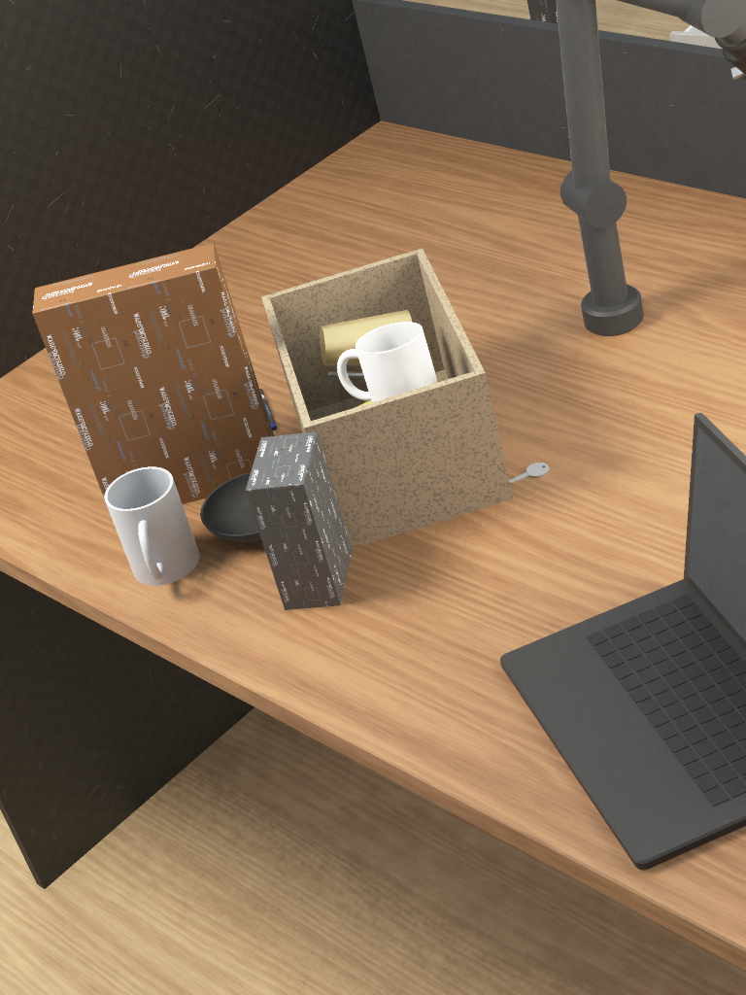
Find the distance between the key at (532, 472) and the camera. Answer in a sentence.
From where the picture was taken, the key at (532, 472) is about 207 cm away.
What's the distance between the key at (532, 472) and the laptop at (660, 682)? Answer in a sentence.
In the real scene, the key at (532, 472) and the laptop at (660, 682) are separated by 39 cm, point to point.
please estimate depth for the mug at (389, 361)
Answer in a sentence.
The camera sees the mug at (389, 361) at a depth of 196 cm.
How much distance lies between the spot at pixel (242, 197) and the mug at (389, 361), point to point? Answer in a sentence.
The spot at pixel (242, 197) and the mug at (389, 361) sit about 86 cm from each other.
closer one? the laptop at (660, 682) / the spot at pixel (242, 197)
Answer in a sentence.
For the laptop at (660, 682) versus the spot at pixel (242, 197), closer to the camera is the laptop at (660, 682).
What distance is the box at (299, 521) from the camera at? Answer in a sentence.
The image puts the box at (299, 521) at a depth of 190 cm.
